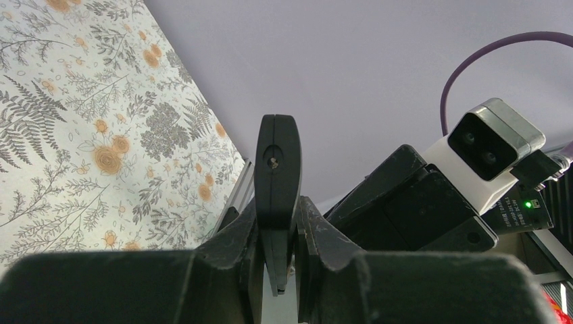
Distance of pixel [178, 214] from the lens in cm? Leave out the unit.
52.9
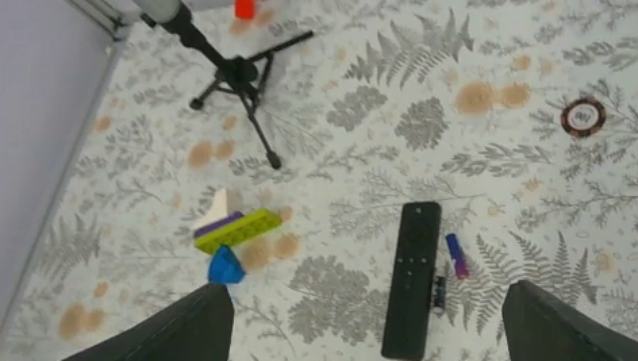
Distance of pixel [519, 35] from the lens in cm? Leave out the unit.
59.8
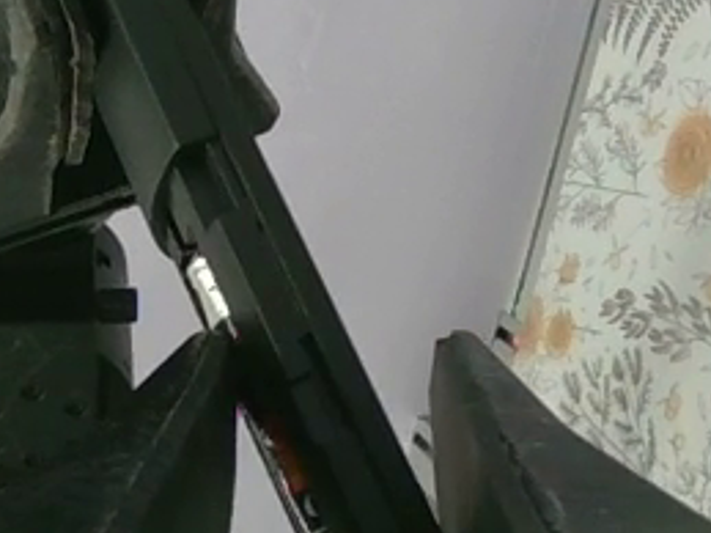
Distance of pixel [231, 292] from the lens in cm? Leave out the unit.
13.6
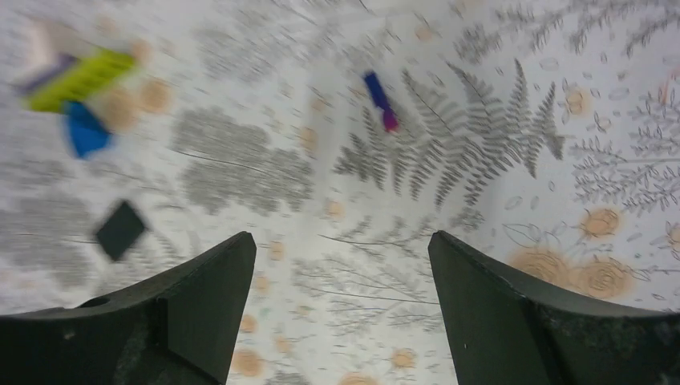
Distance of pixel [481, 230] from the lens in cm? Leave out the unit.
24.7
